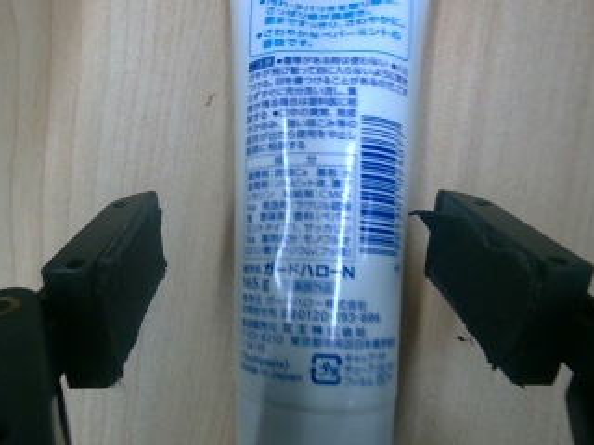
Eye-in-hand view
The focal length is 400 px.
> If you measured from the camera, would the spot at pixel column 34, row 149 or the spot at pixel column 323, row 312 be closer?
the spot at pixel column 323, row 312
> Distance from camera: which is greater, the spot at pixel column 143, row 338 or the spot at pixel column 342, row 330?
the spot at pixel column 143, row 338
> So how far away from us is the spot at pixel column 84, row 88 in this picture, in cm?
12.6 cm
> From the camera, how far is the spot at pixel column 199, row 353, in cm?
12.5 cm
